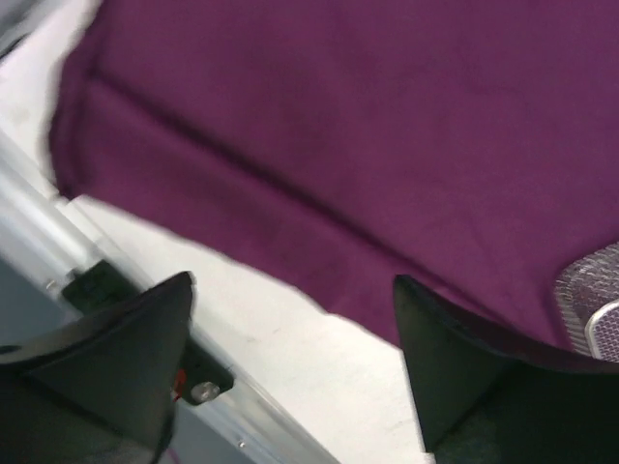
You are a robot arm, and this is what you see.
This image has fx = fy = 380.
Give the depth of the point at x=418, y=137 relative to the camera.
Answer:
Close to 30.8 cm.
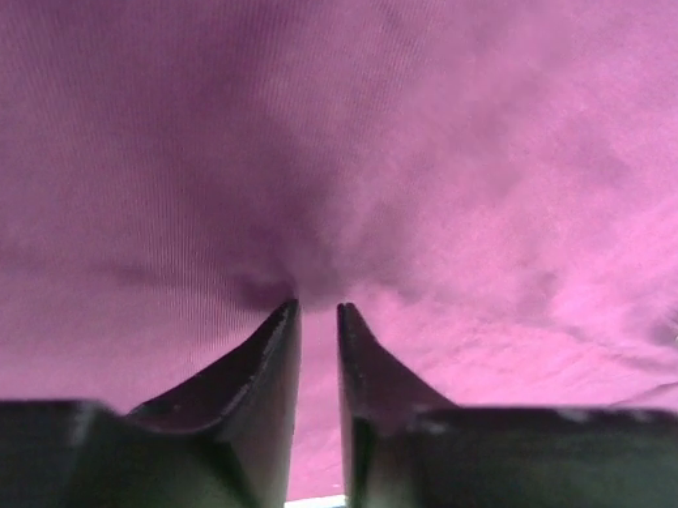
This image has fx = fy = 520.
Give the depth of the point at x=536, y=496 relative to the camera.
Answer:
Close to 2.9 cm.
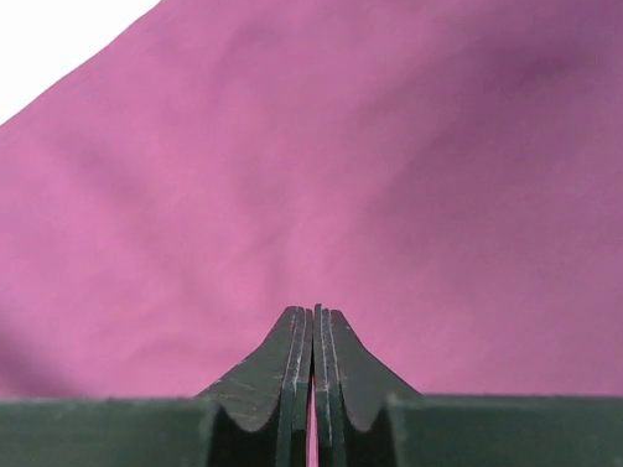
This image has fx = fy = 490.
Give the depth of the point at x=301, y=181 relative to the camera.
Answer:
Close to 19.7 cm.
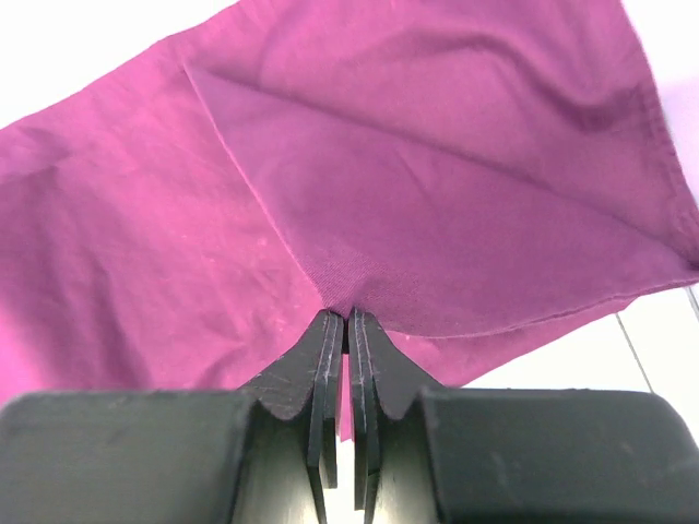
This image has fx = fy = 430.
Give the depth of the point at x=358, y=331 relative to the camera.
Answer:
Close to 11.7 cm.
